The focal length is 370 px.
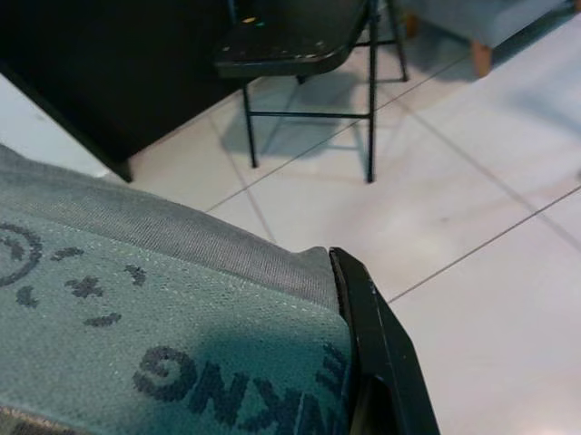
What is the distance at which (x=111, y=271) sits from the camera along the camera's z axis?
0.068 metres

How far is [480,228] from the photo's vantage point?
0.730 meters

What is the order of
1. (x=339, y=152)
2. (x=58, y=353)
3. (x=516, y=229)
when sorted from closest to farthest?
(x=58, y=353)
(x=516, y=229)
(x=339, y=152)

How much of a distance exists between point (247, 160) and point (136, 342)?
997mm

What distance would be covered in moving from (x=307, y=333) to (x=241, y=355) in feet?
0.042

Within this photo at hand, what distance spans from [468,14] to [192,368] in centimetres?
98.6

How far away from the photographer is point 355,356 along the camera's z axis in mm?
68

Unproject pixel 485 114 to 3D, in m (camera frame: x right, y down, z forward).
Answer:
(0.463, -0.231, 0.874)

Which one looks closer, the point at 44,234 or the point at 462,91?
the point at 44,234

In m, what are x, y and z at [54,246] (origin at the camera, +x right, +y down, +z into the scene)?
(-0.046, 0.007, 0.071)

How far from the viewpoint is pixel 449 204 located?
78.4cm

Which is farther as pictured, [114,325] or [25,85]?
[25,85]

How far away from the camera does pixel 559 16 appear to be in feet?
3.097

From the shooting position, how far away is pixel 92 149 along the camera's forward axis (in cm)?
106.7

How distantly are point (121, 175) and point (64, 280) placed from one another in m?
1.176

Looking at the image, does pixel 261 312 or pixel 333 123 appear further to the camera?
pixel 333 123

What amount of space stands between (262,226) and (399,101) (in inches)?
19.87

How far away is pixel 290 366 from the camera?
0.064 m

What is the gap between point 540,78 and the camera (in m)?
0.868

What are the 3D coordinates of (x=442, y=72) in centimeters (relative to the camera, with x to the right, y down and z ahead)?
(41.1, -37.6, 99.4)

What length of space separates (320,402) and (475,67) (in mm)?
1097

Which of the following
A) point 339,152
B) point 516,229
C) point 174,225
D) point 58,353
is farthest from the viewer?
point 339,152

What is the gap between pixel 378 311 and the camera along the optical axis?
0.079m
